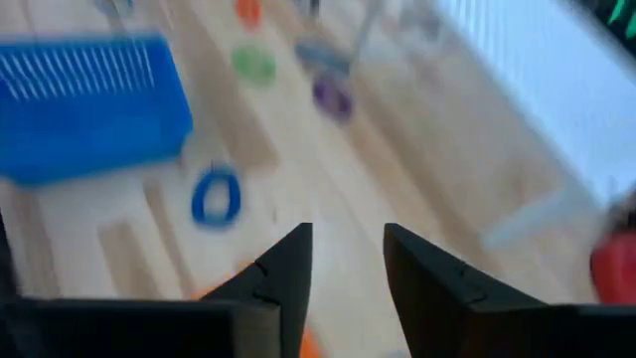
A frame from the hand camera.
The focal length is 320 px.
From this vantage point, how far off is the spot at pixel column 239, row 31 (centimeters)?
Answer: 42.1 centimeters
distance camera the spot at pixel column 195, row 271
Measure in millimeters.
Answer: 275 millimeters
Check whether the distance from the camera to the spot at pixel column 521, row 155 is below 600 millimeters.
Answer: yes
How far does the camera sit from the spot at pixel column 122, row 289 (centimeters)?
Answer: 25.4 centimeters
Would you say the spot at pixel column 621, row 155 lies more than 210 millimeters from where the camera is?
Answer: yes
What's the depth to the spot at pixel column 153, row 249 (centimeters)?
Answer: 27.4 centimeters
